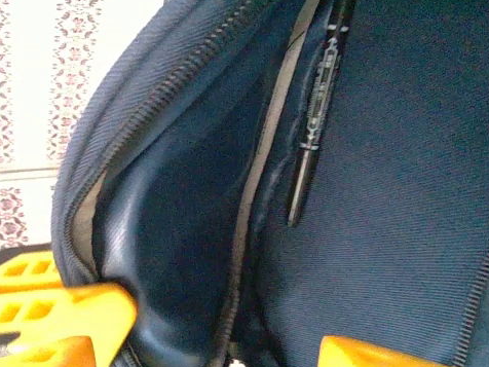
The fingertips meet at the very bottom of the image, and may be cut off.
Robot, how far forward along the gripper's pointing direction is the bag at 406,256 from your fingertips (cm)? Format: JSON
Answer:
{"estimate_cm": 7.3}
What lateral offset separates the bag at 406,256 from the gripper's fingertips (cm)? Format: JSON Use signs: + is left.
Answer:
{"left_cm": -8.4}
